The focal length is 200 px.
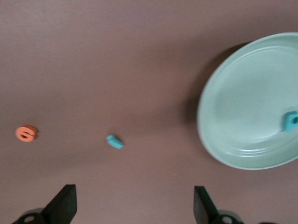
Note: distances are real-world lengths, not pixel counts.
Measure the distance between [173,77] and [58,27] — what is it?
0.16 meters

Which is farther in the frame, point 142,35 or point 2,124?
point 2,124

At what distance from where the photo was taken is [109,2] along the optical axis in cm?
24.3

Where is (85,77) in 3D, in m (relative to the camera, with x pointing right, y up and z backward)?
(-0.087, 0.047, -0.279)

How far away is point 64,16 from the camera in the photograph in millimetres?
249

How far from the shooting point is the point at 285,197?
0.37m

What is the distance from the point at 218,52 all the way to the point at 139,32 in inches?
4.16

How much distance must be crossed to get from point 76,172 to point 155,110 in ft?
0.57

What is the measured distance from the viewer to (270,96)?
0.947ft

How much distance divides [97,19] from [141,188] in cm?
27.5

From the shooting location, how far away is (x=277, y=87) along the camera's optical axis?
283mm

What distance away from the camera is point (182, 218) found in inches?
15.34

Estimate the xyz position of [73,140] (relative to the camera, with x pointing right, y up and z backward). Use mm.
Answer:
(-118, -46, -318)

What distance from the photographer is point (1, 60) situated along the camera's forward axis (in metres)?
0.27

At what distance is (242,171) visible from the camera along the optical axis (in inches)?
13.61

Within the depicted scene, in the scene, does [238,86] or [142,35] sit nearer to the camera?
[142,35]

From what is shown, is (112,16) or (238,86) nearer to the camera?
(112,16)
